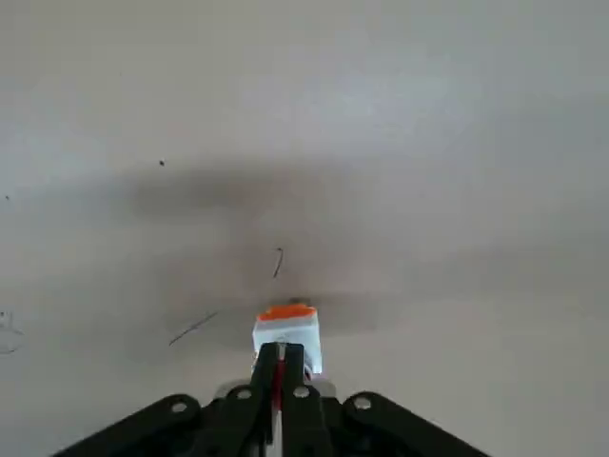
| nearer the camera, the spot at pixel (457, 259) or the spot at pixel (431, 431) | the spot at pixel (431, 431) |
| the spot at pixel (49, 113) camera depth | 22.4 centimeters |
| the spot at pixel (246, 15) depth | 21.3 centimeters |
